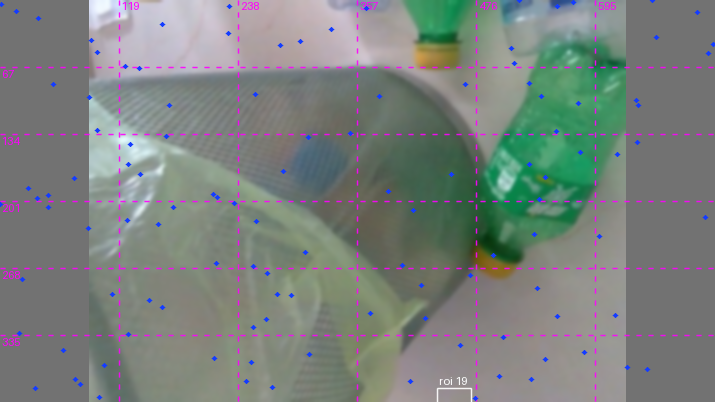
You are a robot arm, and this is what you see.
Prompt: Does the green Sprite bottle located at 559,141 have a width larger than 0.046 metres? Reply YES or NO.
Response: YES

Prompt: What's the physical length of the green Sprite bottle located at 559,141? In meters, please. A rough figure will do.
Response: 0.16

